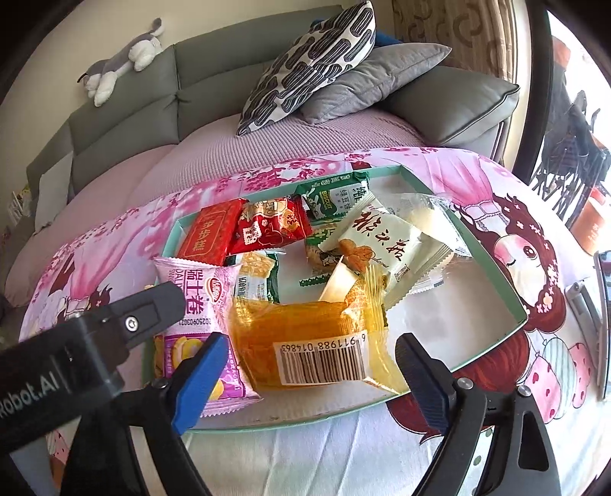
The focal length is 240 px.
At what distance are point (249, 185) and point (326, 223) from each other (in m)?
0.170

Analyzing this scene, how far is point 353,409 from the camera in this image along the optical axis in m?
0.128

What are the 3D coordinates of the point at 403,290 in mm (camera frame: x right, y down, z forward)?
(60, 13, 143)

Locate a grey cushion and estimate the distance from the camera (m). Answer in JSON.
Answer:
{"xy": [374, 76], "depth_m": 0.369}

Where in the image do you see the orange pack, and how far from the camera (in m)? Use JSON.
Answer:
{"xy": [305, 336], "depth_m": 0.122}

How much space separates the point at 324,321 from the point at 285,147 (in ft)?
1.233

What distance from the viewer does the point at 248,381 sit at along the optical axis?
119mm

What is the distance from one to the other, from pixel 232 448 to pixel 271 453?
2.9 centimetres

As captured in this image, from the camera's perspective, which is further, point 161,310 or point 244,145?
point 244,145

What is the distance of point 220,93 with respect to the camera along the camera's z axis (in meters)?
0.669

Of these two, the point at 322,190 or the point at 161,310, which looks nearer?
the point at 161,310

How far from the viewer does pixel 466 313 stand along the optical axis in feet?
0.510

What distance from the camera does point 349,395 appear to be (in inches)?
5.43

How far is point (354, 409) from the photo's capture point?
0.128 m

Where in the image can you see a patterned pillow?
(316, 57)

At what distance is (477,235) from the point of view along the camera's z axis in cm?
20.7

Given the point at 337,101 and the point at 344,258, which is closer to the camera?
the point at 344,258

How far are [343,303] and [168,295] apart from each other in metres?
0.093

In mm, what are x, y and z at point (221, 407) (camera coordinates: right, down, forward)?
(-49, 77, 108)

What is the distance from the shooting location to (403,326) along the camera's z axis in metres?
0.161
